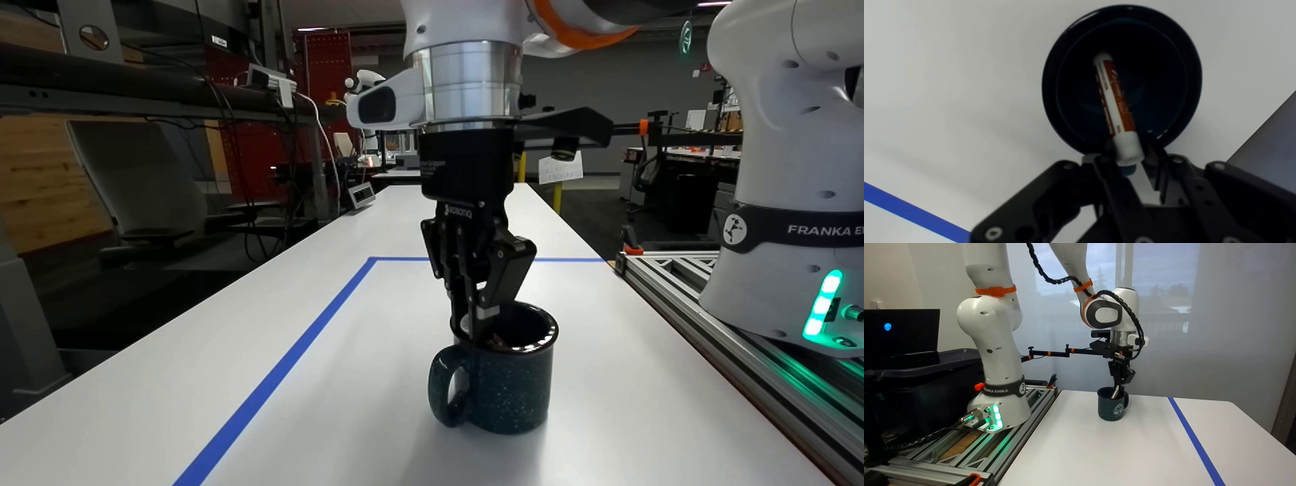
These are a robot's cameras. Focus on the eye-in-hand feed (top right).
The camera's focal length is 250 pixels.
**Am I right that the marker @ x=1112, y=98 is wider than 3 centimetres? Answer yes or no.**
no

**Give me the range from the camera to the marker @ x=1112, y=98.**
About 171 millimetres.

